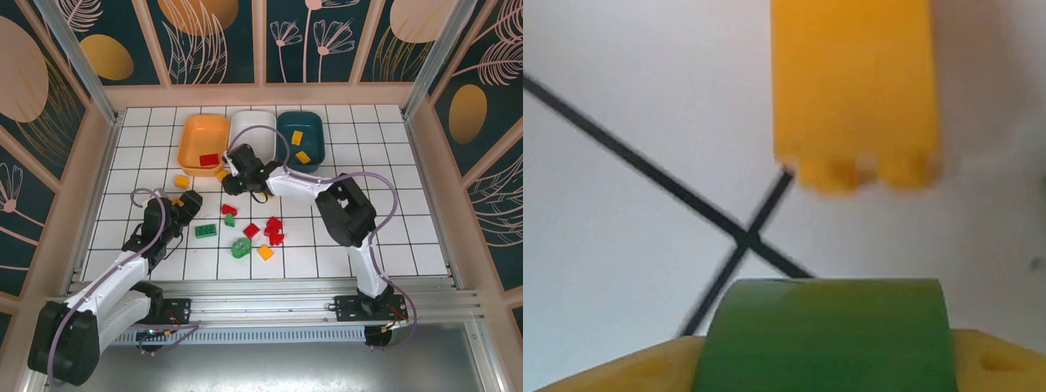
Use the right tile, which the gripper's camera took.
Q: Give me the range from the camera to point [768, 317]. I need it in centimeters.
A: 8.8 cm
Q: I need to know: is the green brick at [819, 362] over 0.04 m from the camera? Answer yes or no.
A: yes
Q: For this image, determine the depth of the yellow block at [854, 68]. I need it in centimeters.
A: 12.3 cm
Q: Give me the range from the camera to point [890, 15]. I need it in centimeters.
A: 12.2 cm
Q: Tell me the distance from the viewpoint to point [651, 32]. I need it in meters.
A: 0.171 m
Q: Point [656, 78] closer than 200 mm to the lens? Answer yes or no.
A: yes
